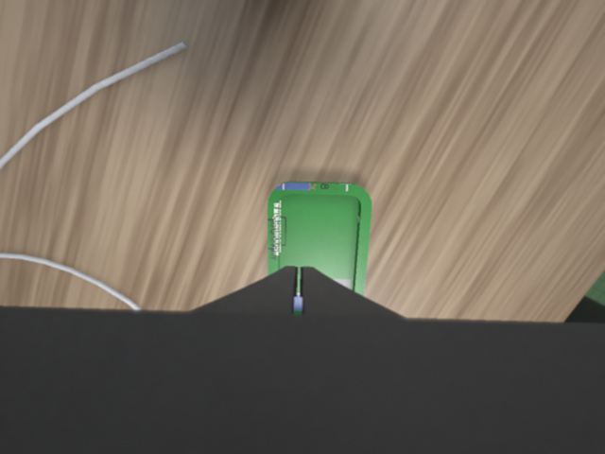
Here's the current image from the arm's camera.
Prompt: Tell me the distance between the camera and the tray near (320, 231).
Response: roughly 17.2 centimetres

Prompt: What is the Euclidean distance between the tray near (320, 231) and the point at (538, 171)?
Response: roughly 13.8 centimetres

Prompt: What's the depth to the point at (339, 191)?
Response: roughly 15.9 centimetres

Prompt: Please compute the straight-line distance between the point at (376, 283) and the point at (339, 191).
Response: roughly 7.1 centimetres

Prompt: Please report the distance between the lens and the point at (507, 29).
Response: roughly 14.6 centimetres

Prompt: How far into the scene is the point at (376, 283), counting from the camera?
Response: roughly 18.4 centimetres

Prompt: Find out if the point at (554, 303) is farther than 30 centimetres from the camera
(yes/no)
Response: no

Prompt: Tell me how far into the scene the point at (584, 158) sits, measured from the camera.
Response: roughly 16.3 centimetres

